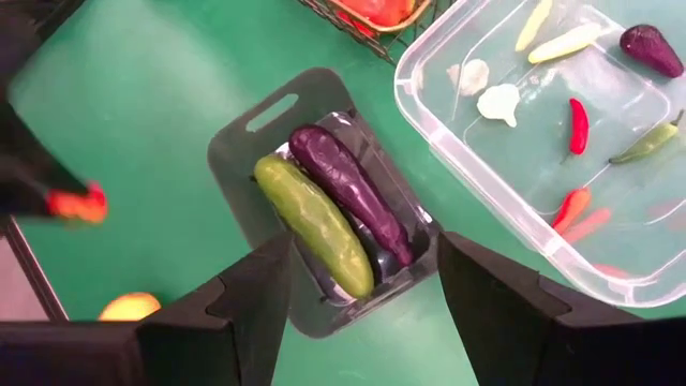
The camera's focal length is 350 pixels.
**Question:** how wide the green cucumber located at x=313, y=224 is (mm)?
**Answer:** 44

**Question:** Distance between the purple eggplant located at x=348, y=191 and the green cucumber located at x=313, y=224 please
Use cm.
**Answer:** 4.4

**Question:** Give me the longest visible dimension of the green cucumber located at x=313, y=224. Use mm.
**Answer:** 161

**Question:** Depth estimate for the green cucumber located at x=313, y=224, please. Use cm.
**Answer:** 31.7

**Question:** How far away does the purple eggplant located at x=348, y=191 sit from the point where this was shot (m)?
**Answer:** 0.324

